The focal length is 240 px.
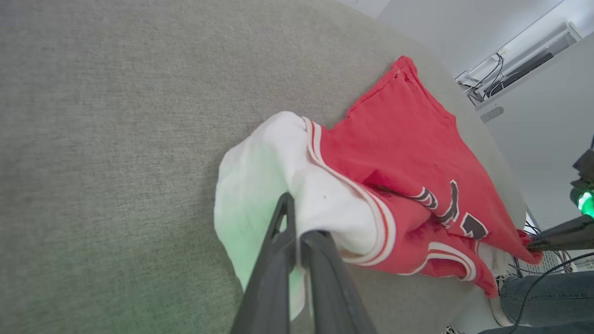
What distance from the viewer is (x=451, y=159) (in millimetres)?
286

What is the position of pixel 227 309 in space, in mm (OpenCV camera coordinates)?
(-37, 75, 129)

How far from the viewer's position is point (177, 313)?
0.118m

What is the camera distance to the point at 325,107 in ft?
0.716

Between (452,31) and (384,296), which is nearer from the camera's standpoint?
(384,296)

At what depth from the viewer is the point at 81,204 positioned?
113 millimetres

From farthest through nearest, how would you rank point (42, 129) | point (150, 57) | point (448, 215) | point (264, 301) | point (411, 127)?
point (411, 127), point (448, 215), point (150, 57), point (42, 129), point (264, 301)

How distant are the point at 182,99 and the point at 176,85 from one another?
0.039 feet

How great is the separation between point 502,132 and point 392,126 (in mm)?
1632

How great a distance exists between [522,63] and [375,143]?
1.789 metres

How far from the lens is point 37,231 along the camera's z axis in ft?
0.337

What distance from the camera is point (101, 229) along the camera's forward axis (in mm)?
113

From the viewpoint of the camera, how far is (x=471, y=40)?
1031 mm

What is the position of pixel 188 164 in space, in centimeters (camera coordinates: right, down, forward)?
(-6.3, -0.1, 14.2)

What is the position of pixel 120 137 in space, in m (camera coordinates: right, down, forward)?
(-0.096, -0.016, 0.131)

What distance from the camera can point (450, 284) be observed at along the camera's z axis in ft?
0.759

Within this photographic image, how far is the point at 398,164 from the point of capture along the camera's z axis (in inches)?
8.78

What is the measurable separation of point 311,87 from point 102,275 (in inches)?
7.62

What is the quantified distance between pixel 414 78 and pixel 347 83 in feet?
0.503

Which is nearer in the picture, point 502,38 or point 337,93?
point 337,93

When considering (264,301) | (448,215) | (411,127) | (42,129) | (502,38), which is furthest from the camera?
(502,38)

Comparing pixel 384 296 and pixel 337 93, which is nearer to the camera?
pixel 384 296

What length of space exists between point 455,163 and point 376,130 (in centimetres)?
12.3
